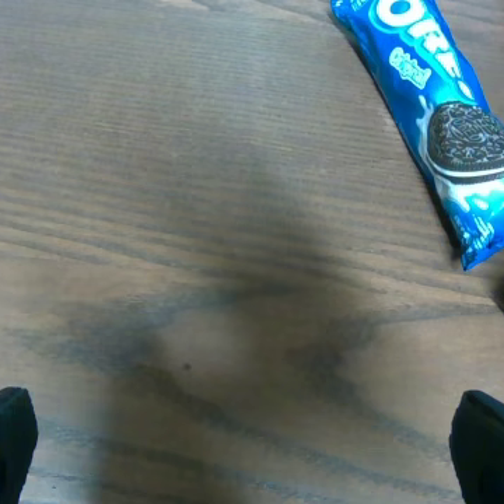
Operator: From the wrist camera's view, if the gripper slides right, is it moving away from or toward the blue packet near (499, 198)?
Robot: toward
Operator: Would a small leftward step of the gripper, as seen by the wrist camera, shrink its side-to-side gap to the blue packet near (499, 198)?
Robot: no
